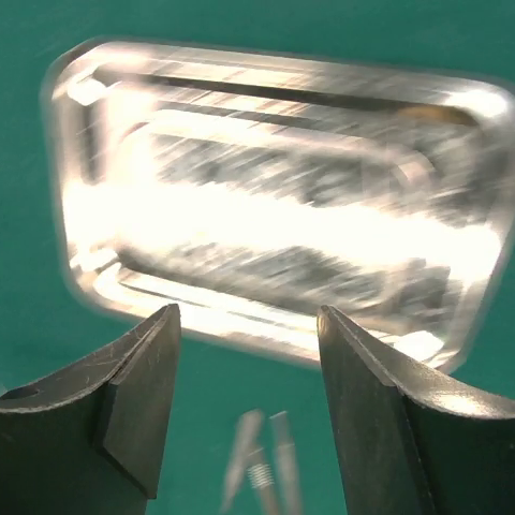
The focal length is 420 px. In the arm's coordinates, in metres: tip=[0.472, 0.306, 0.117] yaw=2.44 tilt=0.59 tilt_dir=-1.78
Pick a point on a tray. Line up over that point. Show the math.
Tray: at (296, 205)
Where the gripper would land: (302, 237)
Gap right in the picture ≈ -0.003 m
Gap up in the picture ≈ 0.018 m
Picture right, in the arm's axes = (cos(yaw), sin(yaw)) = (cos(2.44), sin(2.44)) = (-0.764, 0.645)
Picture up, in the arm's axes = (-sin(yaw), cos(yaw)) = (-0.645, -0.764)
Move = gap right * picture right + gap up * picture up = -0.003 * (-0.764, 0.645) + 0.018 * (-0.645, -0.764) = (-0.009, -0.016) m
New position = tip + move = (0.472, 0.306) + (-0.009, -0.016) = (0.463, 0.290) m
Distance to move = sqrt((-0.009)^2 + (-0.016)^2) = 0.018 m
Already lined up (within 0.02 m)? 0.018 < 0.02, so yes
